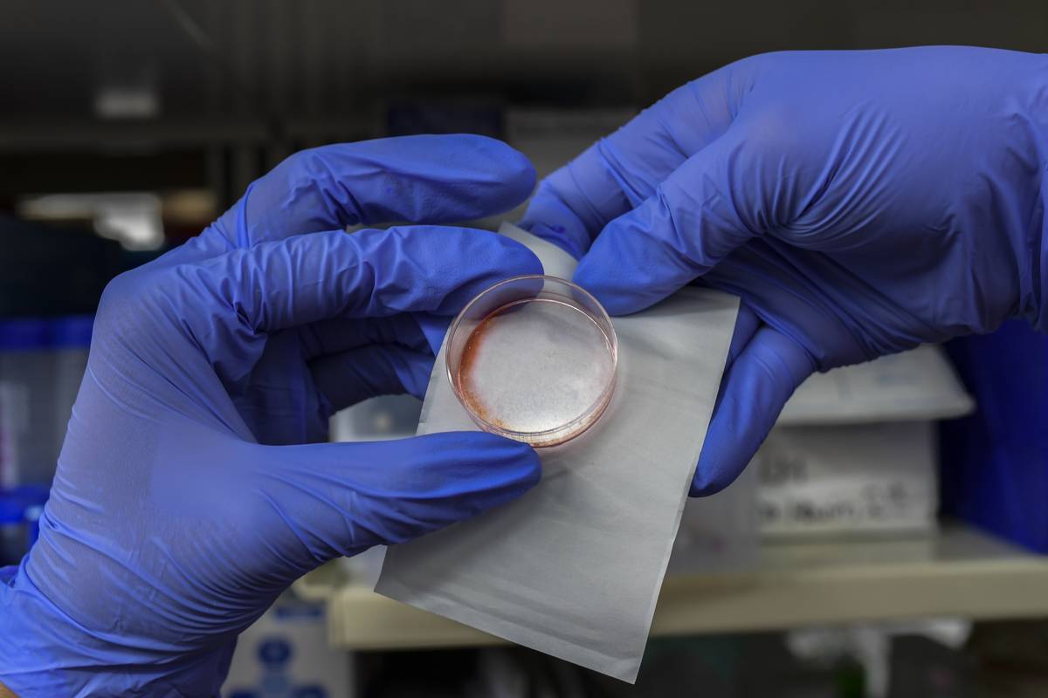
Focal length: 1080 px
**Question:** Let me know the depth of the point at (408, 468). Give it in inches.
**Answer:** ~9.5 in

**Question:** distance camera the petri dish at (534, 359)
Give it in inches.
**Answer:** ~9.8 in

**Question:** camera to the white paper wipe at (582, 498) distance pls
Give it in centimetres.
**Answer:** ~24.7 cm

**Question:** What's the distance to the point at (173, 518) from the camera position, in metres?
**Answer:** ~0.242 m

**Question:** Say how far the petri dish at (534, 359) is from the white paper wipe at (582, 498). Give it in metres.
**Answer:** ~0.034 m

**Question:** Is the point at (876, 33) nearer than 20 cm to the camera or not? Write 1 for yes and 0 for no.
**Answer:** 0

